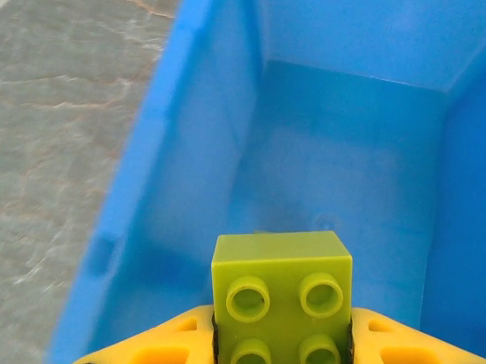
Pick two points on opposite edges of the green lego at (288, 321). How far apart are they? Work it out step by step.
Actual size ≈ 3.0 cm
Opposite edges: (215, 321), (349, 321)
Apparent size = 349 - 215 = 134 px
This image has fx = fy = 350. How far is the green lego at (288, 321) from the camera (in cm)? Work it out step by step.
Distance from the camera = focal length × actual size / apparent size = 350 × 3.0 / 134 = 7.8 cm
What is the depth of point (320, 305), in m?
0.078
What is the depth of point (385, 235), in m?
0.211
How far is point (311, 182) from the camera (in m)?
0.220
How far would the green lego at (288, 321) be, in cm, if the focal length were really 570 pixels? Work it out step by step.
Distance from the camera = focal length × actual size / apparent size = 570 × 3.0 / 134 = 12.8 cm
